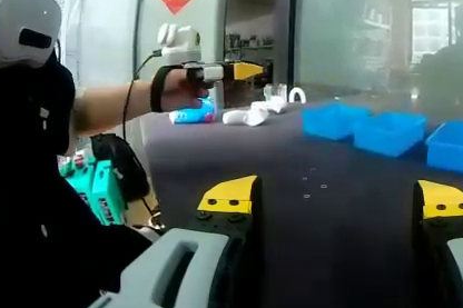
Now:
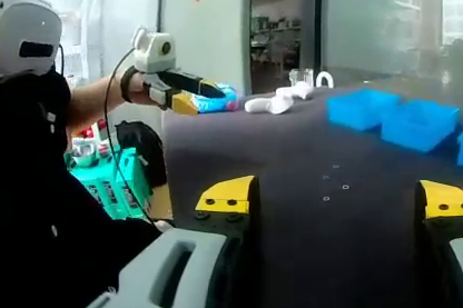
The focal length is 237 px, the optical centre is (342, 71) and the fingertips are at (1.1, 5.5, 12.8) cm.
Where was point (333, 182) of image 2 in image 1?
[312, 183]
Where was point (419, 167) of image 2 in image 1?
[391, 169]
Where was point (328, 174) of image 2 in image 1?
[307, 175]
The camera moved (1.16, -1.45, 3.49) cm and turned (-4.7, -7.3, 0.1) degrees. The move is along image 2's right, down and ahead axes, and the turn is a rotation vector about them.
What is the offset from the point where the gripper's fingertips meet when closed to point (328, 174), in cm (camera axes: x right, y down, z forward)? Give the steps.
Same point in image 1: (307, 175)
Lens distortion: too large to triangulate
Estimated depth ≈ 33.6 cm
Right of the camera ≈ -2.0 cm
Down from the camera ≈ 15.6 cm
From the fingertips = (right, down, depth) - fingertips = (-2.0, 15.6, 33.6) - (1.1, 5.5, 12.8) = (-3.1, 10.1, 20.8) cm
Is that point where the fingertips would close? no
